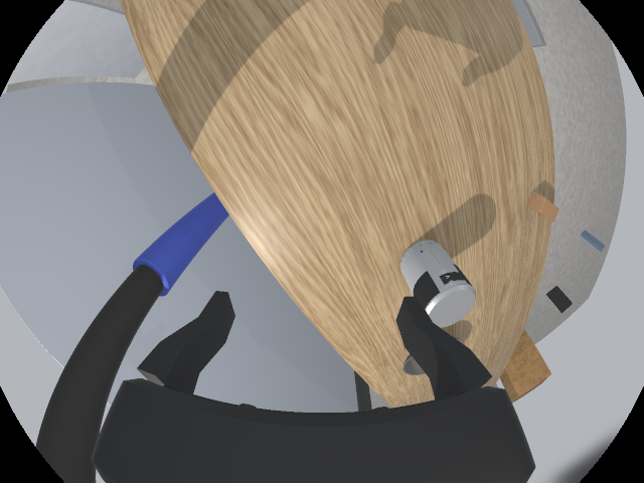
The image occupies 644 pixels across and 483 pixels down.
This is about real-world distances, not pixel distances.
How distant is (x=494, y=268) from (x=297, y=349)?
0.78 meters

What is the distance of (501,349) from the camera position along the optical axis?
0.53 m

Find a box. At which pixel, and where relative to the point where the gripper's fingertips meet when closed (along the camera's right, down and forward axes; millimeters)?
(542, 206), offset (373, -92, 127)

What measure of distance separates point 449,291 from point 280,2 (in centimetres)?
38.7

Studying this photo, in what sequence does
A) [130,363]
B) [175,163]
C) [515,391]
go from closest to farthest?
[130,363], [175,163], [515,391]

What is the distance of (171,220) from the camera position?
49.7 cm

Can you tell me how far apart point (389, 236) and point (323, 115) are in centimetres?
18.2

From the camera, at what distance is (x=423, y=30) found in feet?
0.51

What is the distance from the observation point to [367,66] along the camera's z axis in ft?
0.62

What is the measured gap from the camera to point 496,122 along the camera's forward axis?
0.21 m

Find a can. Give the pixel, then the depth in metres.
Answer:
[437,283], 0.225 metres

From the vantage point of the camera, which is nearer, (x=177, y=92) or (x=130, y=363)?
(x=177, y=92)

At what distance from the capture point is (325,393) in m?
0.86

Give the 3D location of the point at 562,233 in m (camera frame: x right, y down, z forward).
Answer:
(2.593, -0.081, 1.325)

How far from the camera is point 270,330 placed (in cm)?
73.4

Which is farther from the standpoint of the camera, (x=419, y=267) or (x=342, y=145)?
(x=419, y=267)

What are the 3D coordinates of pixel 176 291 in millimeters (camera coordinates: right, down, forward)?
(-347, 119, 435)

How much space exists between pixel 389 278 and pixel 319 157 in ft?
0.70

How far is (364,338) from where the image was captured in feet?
1.36
